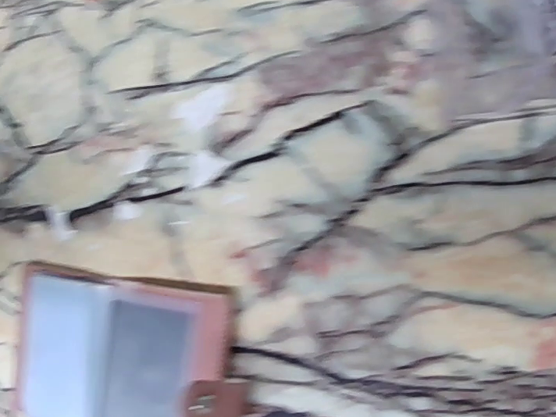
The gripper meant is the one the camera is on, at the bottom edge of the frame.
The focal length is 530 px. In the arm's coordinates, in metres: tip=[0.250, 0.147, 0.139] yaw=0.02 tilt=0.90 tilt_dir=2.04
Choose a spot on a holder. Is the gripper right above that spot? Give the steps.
Holder: at (124, 356)
Going straight down, the gripper lands at: (387, 341)
Error right in the picture: about -0.136 m
Error up in the picture: about -0.009 m
Picture right, in the arm's axes = (cos(yaw), sin(yaw)) = (cos(0.02), sin(0.02)) = (1.000, 0.020)
Picture up, in the arm's axes = (-sin(yaw), cos(yaw)) = (-0.020, 1.000)
Move = error right * picture right + error up * picture up = -0.136 * (1.000, 0.020) + (-0.009) * (-0.020, 1.000) = (-0.136, -0.012) m
Goal = tip + move = (0.250, 0.147) + (-0.136, -0.012) = (0.114, 0.135) m
Distance to move = sqrt((-0.136)^2 + (-0.012)^2) = 0.137 m
Lined up (within 0.02 m)? 0.137 >= 0.02, so no
